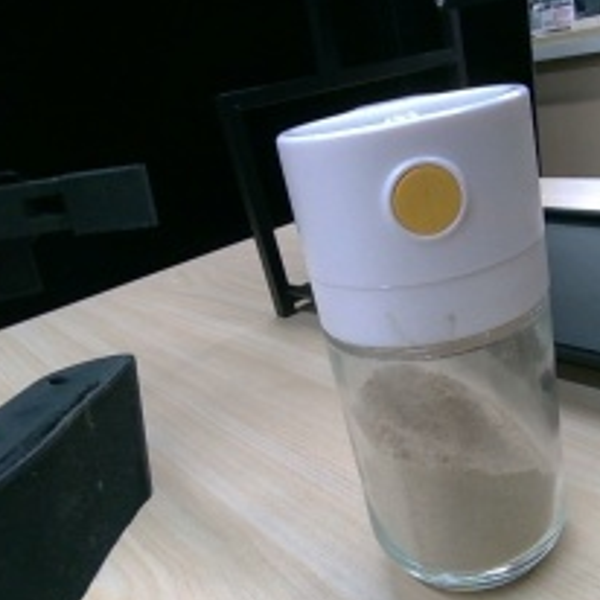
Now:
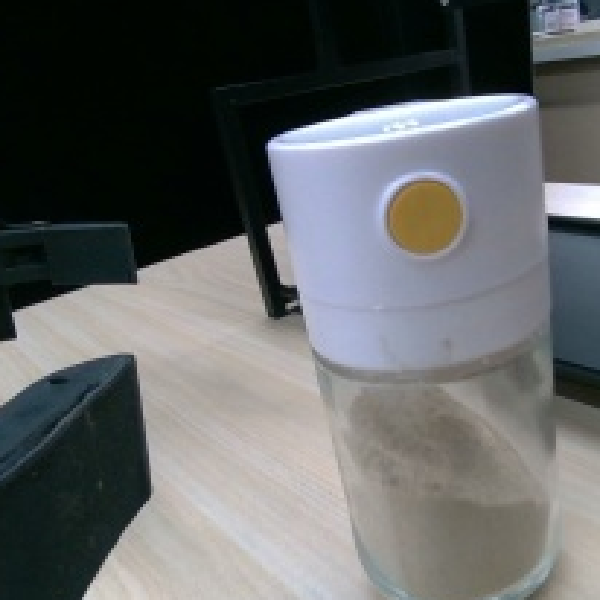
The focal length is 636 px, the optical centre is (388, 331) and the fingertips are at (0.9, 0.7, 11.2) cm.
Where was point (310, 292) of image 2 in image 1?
[320, 275]
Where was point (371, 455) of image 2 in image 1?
[382, 432]
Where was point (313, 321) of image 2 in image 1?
[324, 303]
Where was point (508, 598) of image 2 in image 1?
[518, 565]
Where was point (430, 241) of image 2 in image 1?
[432, 221]
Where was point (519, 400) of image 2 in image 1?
[523, 377]
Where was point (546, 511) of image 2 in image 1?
[551, 481]
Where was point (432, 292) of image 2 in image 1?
[436, 270]
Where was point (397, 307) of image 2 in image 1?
[403, 285]
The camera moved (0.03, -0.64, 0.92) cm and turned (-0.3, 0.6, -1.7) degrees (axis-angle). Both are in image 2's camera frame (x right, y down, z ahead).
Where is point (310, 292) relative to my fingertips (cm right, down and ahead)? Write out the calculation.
Same point in image 1: (320, 275)
Lens distortion: small
Corrected for the turn = (320, 275) rotated by (0.3, -0.6, 1.7) degrees = (315, 269)
Disparity in y = 269 − 292 = -23 px
Pixels from centre = 269 − 331 = -62 px
Depth = (focal length × move down − pixels from centre × move ahead) ÷ disparity = (636 × (-0.64) − (-62) × 0.92) ÷ (-23) = (-407.04 − (-57.04)) ÷ (-23) = -350 ÷ (-23) = 15.2 cm
Right of the camera = (x − centre x) × depth ÷ focal length = (310 − 388) × 15.2 ÷ 636 = -1.9 cm
Down from the camera = (y − centre y) × depth ÷ focal length = (292 − 331) × 15.2 ÷ 636 = -0.9 cm
From the fingertips = (right, down, depth) − fingertips = (-1.9, -0.9, 15.2) − (0.9, 0.7, 11.2) = (-2.8, -1.6, 4.0) cm
Would closing now pinch that exact spot? no
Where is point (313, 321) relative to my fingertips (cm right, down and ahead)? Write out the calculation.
Same point in image 1: (324, 303)
Lens distortion: small
Corrected for the turn = (324, 303) rotated by (0.3, -0.6, 1.7) degrees = (318, 298)
Disparity in y = 298 − 321 = -23 px
Pixels from centre = 298 − 331 = -33 px
Depth = (focal length × move down − pixels from centre × move ahead) ÷ disparity = (636 × (-0.64) − (-33) × 0.92) ÷ (-23) = (-407.04 − (-30.36)) ÷ (-23) = -376.68 ÷ (-23) = 16.4 cm
Right of the camera = (x − centre x) × depth ÷ focal length = (313 − 388) × 16.4 ÷ 636 = -1.9 cm
Down from the camera = (y − centre y) × depth ÷ focal length = (321 − 331) × 16.4 ÷ 636 = -0.3 cm
From the fingertips = (right, down, depth) − fingertips = (-1.9, -0.3, 16.4) − (0.9, 0.7, 11.2) = (-2.8, -1.0, 5.2) cm
Would closing now pinch that exact spot? no
